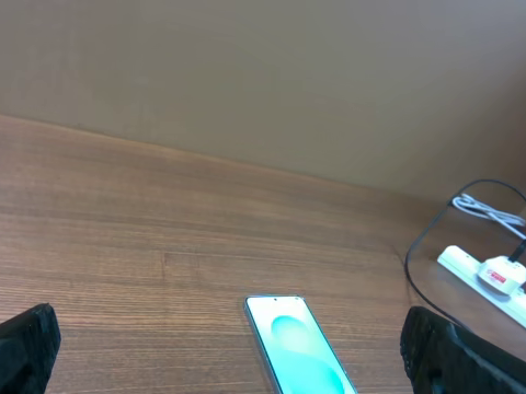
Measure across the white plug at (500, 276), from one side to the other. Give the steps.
Physical size ≈ 4.4 cm
Edge pixels: (494, 287), (510, 262)
Apparent size = sqrt((510 - 494)^2 + (287 - 262)^2) = 30 px
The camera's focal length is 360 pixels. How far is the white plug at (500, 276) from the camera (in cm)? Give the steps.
Distance = focal length * physical size / apparent size = 360 * 4.4 / 30 = 52.8 cm
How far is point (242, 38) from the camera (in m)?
0.56
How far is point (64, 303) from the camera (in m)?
0.29
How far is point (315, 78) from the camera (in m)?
0.62
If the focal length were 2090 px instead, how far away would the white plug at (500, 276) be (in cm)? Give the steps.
Distance = focal length * physical size / apparent size = 2090 * 4.4 / 30 = 306.5 cm
